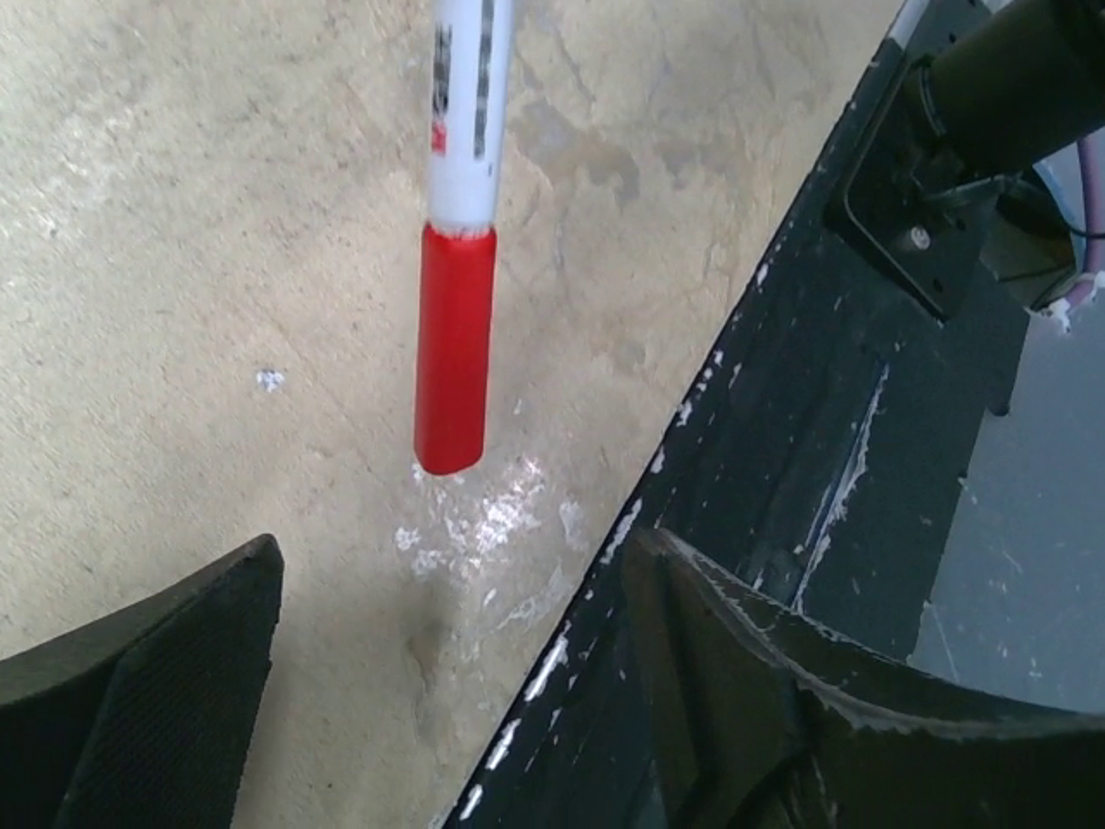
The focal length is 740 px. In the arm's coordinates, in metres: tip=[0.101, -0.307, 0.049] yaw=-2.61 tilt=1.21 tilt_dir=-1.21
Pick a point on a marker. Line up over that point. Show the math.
Marker: pixel (470, 52)
Spot straight below the gripper: (406, 567)
Error right in the image: about -0.030 m, ignoring height (the point only appears right of the landing spot because of the viewpoint)
Error up in the image: about 0.044 m
Image right, in the arm's axes = (cos(yaw), sin(yaw)) = (cos(-2.61), sin(-2.61)) = (-0.862, -0.507)
Image up, in the arm's axes = (-sin(yaw), cos(yaw)) = (0.507, -0.862)
Move = error right * image right + error up * image up = -0.030 * (-0.862, -0.507) + 0.044 * (0.507, -0.862) = (0.048, -0.023) m
New position = tip + move = (0.101, -0.307) + (0.048, -0.023) = (0.149, -0.330) m
Distance to move = sqrt(0.048^2 + (-0.023)^2) = 0.053 m
Lined up before the move (within 0.02 m)? 0.053 >= 0.02, so no
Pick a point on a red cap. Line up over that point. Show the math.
Red cap: pixel (454, 315)
Spot straight below the gripper: (406, 567)
Error right in the image: about -0.021 m, ignoring height (the point only appears right of the landing spot because of the viewpoint)
Error up in the image: about 0.024 m
Image right, in the arm's axes = (cos(yaw), sin(yaw)) = (cos(-2.61), sin(-2.61)) = (-0.862, -0.507)
Image up, in the arm's axes = (-sin(yaw), cos(yaw)) = (0.507, -0.862)
Move = error right * image right + error up * image up = -0.021 * (-0.862, -0.507) + 0.024 * (0.507, -0.862) = (0.030, -0.010) m
New position = tip + move = (0.101, -0.307) + (0.030, -0.010) = (0.131, -0.317) m
Distance to move = sqrt(0.030^2 + (-0.010)^2) = 0.032 m
Lined up before the move (within 0.02 m)? 0.032 >= 0.02, so no
